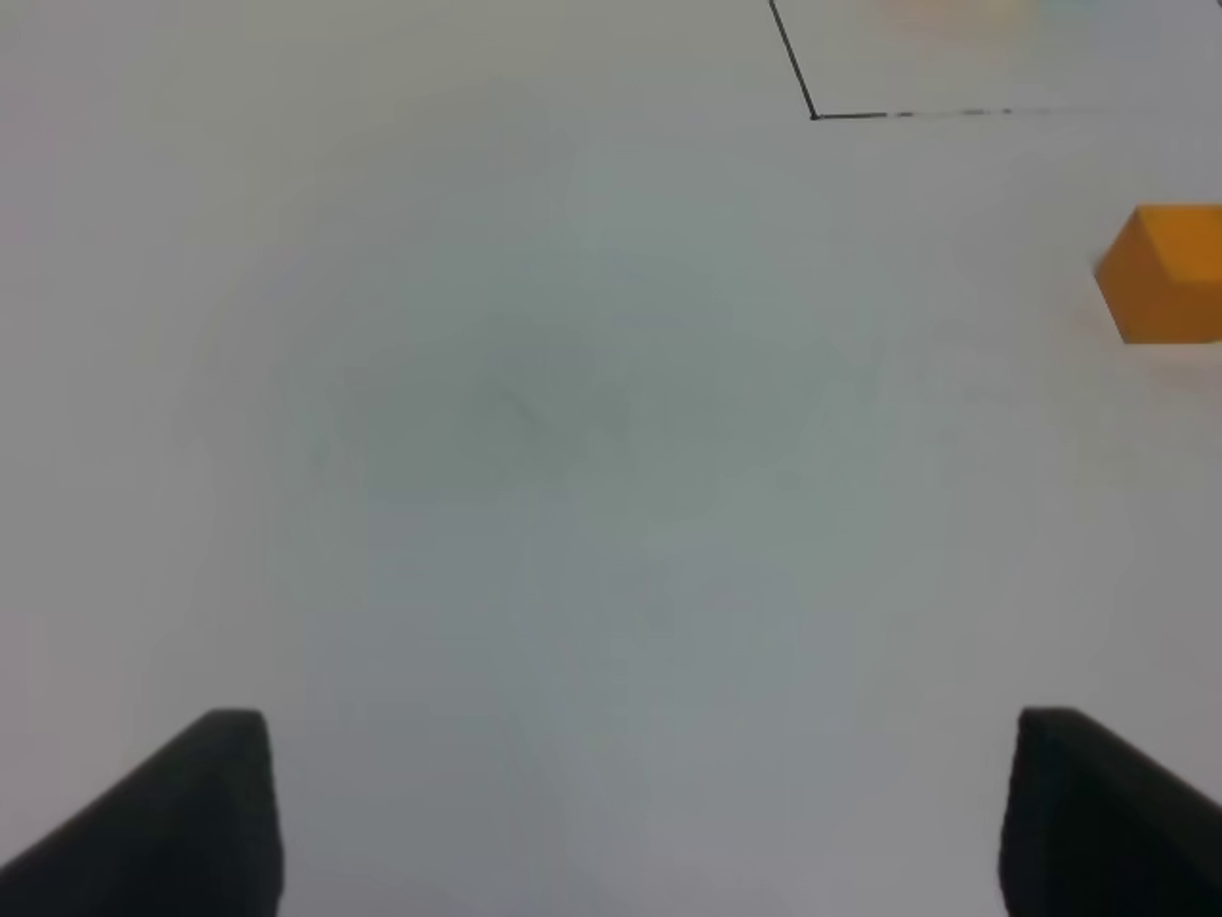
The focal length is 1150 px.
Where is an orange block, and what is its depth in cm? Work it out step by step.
Pixel: (1163, 274)
Endpoints: (1158, 205), (1158, 342)
Size in the image = 342 - 205 = 137 px
True size ≈ 5.2 cm
Depth = focal length * true size / size in the image = 1150 * 5.2 / 137 = 43.6 cm
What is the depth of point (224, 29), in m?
0.514
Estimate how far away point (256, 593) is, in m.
0.350
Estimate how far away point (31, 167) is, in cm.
45.3
